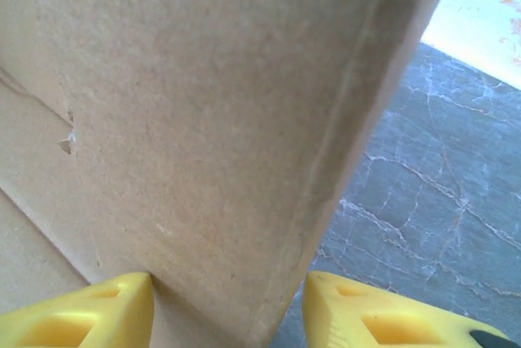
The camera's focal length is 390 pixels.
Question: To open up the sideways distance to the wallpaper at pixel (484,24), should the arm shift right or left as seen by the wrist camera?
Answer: left

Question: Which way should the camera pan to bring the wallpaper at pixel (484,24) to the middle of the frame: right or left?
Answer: right

